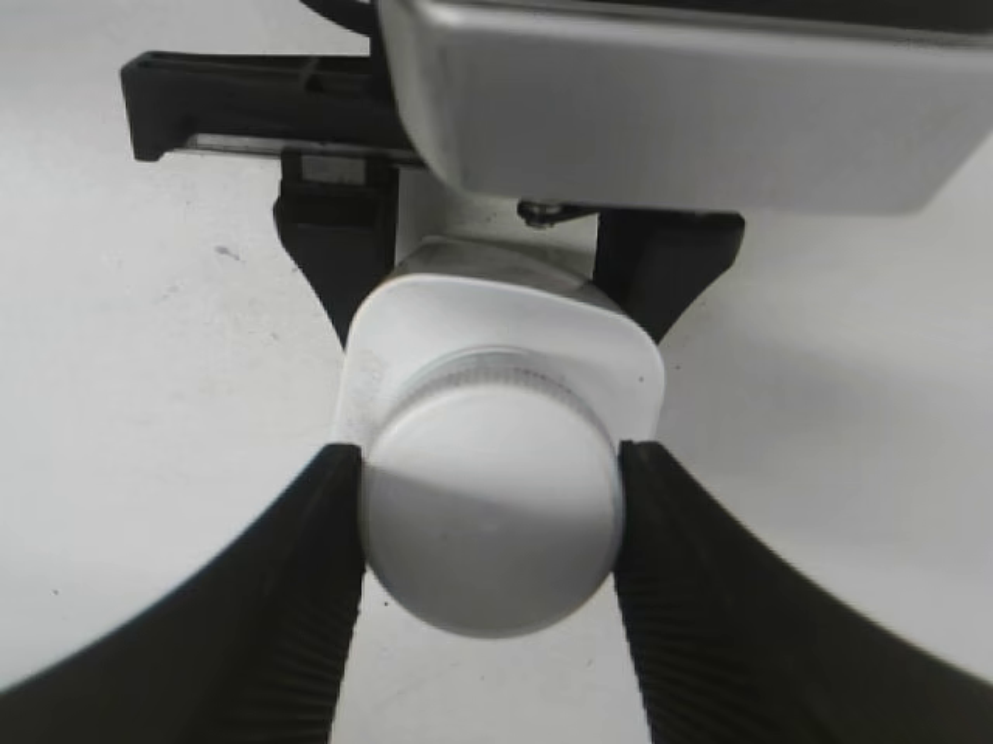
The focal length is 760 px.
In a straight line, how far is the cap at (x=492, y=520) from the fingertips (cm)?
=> 1.5 centimeters.
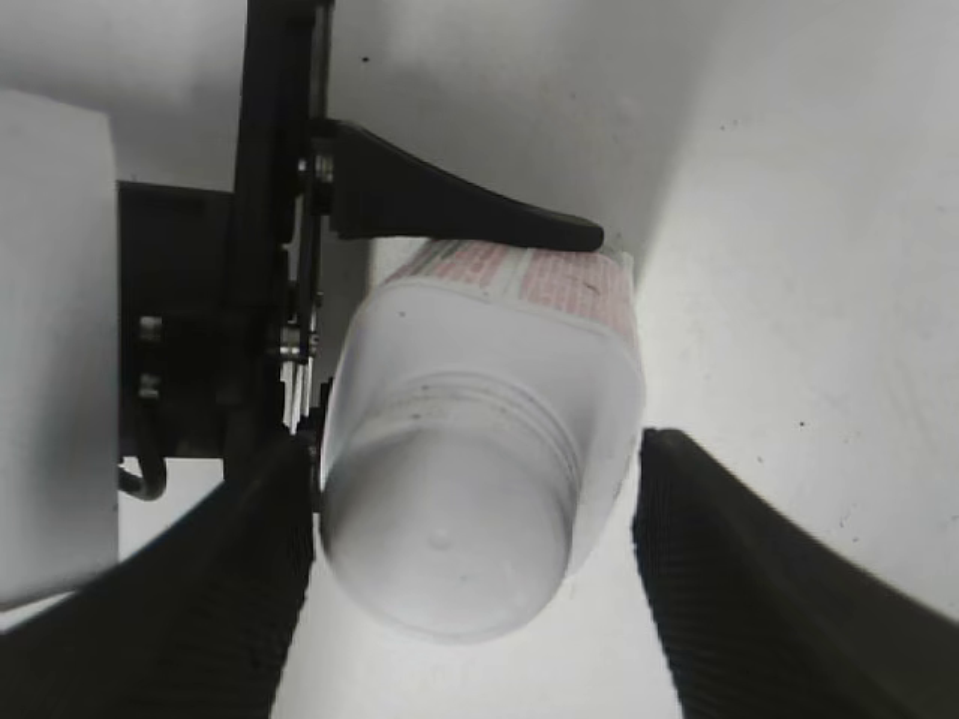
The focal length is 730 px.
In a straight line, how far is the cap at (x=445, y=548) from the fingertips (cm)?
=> 1.4 centimeters.
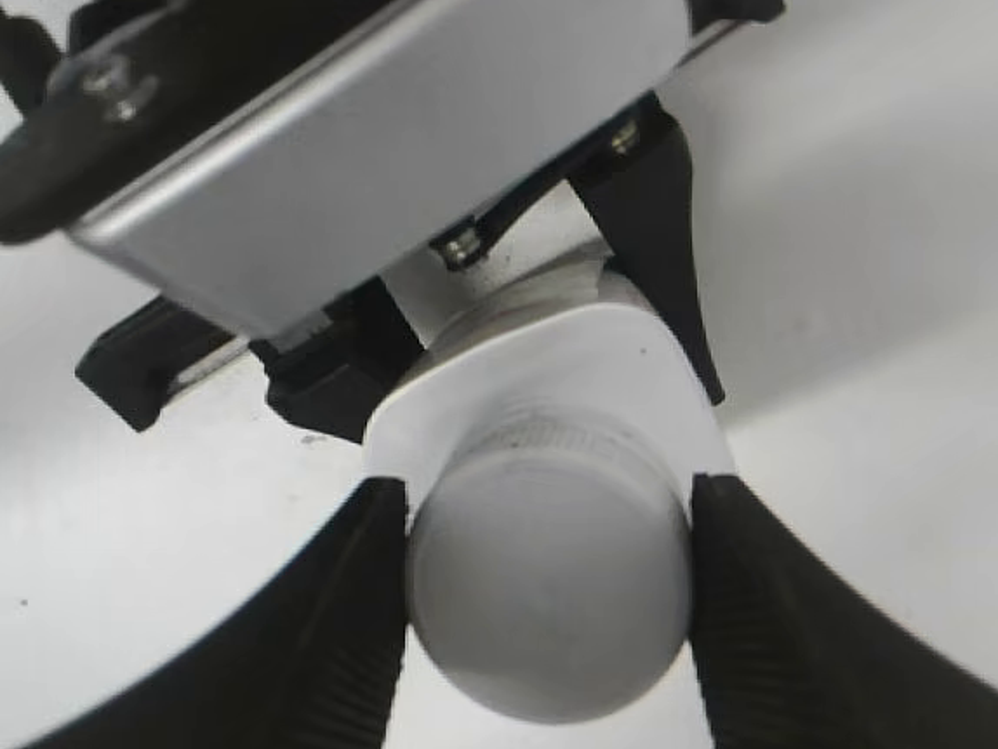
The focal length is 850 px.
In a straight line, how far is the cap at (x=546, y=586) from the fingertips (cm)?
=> 1.3 centimeters.
